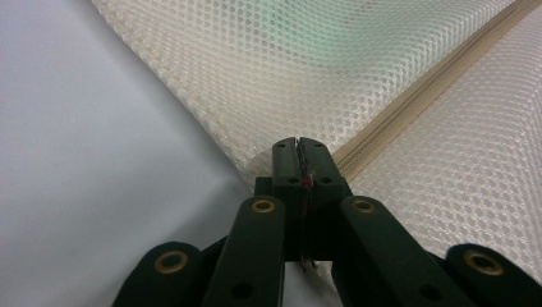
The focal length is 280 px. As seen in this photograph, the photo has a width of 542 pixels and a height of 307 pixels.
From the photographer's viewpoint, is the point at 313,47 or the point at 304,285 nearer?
the point at 304,285

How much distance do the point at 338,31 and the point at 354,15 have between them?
0.025 meters

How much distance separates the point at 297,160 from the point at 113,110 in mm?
80

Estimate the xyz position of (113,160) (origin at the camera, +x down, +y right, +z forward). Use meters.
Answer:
(0.003, -0.060, 0.104)

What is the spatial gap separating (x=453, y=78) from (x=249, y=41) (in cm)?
11.1

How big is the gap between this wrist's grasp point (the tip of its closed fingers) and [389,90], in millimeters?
56

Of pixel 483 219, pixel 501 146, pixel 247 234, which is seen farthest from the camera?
pixel 501 146

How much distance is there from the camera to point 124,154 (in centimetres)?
10.6

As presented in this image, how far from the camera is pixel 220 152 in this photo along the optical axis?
0.104 metres

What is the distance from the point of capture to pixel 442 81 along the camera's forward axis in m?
0.144

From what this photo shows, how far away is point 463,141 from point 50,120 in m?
0.173

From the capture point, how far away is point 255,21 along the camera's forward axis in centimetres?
13.1

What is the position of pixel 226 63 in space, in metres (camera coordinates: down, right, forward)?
(-0.040, -0.019, 0.122)

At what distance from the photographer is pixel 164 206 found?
10.0cm

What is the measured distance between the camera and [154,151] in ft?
0.357

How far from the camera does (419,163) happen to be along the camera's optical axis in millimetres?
112

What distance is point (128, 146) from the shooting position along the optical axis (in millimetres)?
108

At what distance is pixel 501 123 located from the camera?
13.7 centimetres

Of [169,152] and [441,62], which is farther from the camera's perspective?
[441,62]

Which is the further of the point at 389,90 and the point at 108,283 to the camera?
the point at 389,90

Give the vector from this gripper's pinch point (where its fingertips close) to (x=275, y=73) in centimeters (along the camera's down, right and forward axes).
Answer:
(-4.4, -0.8, 1.2)

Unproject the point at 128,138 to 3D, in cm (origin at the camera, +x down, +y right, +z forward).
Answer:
(-0.6, -5.6, 10.9)

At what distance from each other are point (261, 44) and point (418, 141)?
0.083 metres

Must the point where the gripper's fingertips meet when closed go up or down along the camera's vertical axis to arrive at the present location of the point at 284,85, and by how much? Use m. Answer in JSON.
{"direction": "up", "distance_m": 0.038}

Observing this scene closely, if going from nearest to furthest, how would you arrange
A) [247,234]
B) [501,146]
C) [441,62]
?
[247,234]
[501,146]
[441,62]

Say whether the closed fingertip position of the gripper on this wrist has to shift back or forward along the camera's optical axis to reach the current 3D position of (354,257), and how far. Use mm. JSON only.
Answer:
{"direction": "back", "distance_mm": 54}

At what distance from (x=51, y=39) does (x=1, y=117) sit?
0.139 feet
